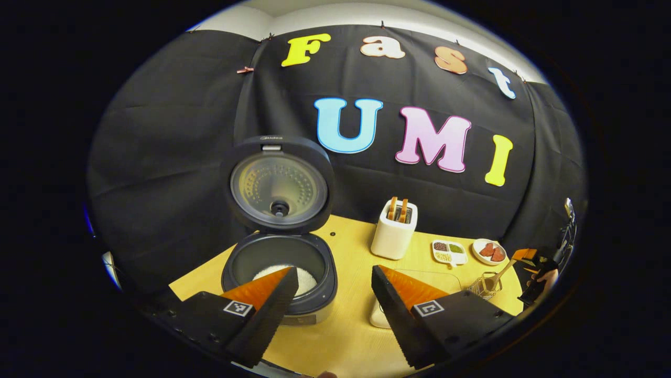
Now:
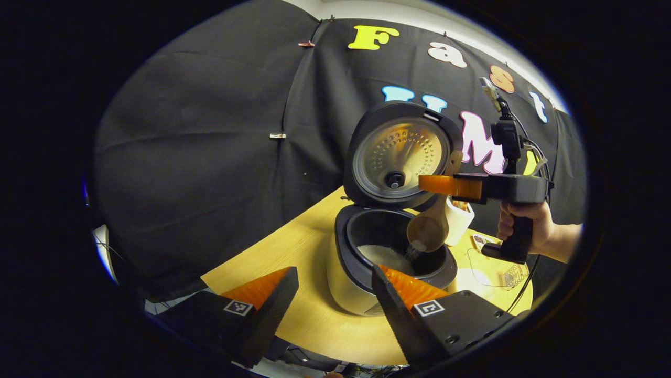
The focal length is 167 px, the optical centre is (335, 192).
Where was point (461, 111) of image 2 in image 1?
[401, 107]
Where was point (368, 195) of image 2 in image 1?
[263, 224]
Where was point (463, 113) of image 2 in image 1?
[404, 110]
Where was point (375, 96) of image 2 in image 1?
[308, 113]
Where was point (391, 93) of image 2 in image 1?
[323, 105]
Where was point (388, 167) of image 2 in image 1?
[269, 198]
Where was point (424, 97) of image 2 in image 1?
[358, 102]
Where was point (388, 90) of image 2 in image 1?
[320, 103]
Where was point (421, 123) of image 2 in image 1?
[273, 156]
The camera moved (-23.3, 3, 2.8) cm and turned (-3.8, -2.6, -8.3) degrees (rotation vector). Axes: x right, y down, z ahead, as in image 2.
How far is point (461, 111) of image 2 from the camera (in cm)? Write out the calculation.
Match in image 1: (401, 107)
Lens distortion: too large to triangulate
Estimated depth ~ 55.4 cm
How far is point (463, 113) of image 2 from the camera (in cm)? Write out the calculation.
Match in image 1: (404, 110)
Lens distortion: too large to triangulate
Estimated depth ~ 55.4 cm
